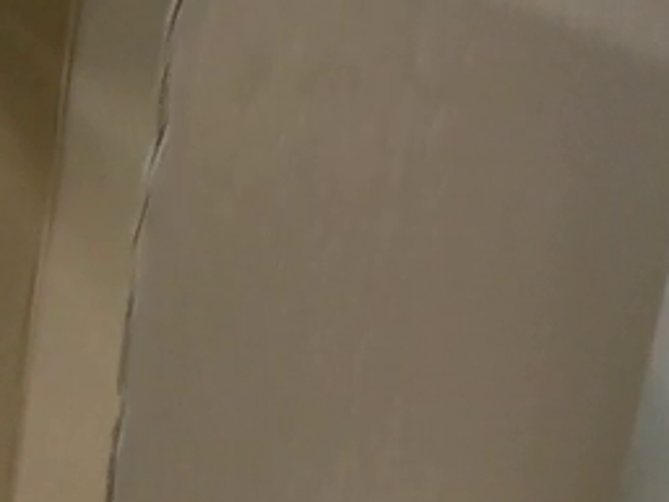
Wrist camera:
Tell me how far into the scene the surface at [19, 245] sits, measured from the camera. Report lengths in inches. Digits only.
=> 16.2
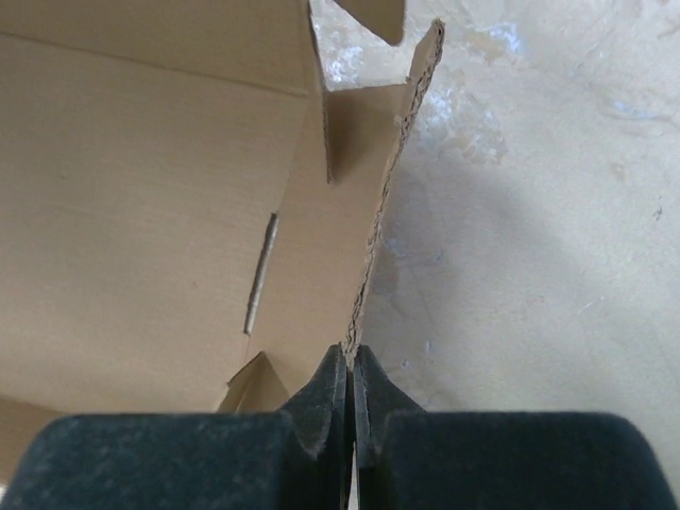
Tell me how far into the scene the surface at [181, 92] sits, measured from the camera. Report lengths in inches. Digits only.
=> 9.2
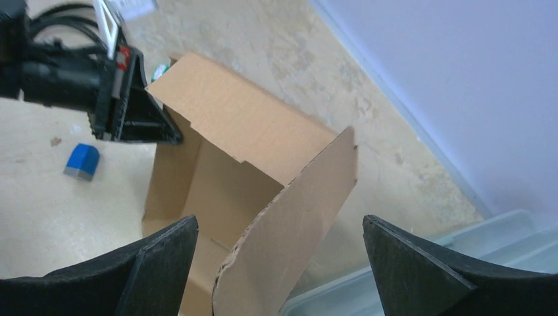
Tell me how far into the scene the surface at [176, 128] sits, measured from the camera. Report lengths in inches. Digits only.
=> 14.0
